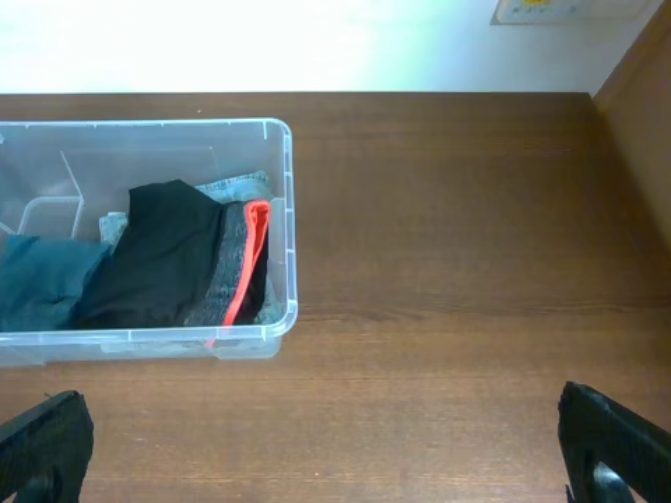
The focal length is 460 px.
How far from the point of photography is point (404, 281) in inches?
23.99

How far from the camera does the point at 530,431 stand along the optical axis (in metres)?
0.525

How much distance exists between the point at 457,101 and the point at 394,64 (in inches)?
5.18

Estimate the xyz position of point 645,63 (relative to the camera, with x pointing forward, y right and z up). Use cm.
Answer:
(75.7, 49.7, 30.3)

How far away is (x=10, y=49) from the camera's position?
660 mm

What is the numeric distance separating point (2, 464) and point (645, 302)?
731mm

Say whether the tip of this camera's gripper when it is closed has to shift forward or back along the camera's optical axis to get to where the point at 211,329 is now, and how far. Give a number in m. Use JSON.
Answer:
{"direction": "forward", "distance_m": 0.310}

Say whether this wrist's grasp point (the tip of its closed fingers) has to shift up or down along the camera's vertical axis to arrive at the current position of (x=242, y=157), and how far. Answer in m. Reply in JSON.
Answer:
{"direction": "up", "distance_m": 0.157}

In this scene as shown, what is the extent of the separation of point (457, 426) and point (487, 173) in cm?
39.0

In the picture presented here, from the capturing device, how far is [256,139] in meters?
0.561

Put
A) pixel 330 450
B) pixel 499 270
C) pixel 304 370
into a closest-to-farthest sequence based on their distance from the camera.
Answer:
pixel 330 450, pixel 304 370, pixel 499 270

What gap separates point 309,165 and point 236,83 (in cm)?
20.6

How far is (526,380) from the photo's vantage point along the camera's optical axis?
55.5 centimetres

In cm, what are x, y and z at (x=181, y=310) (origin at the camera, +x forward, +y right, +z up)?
(46.7, -16.2, -6.2)

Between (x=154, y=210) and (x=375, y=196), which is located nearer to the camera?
(x=154, y=210)

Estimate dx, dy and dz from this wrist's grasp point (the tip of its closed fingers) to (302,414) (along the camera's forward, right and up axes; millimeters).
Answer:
(415, -31, -149)

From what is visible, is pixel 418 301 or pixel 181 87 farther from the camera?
pixel 181 87

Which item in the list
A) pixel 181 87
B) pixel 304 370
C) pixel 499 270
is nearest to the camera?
pixel 304 370

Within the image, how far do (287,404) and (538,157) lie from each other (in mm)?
554

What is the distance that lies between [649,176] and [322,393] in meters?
0.612

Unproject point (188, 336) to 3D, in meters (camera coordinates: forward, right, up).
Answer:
(0.403, -0.134, -0.077)

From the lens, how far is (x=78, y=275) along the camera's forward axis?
0.488m

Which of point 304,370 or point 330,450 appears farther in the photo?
point 304,370

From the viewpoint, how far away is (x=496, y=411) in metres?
0.533

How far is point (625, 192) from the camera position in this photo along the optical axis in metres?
0.728

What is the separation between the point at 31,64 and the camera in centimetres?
68.4

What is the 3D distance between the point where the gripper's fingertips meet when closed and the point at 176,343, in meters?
0.356
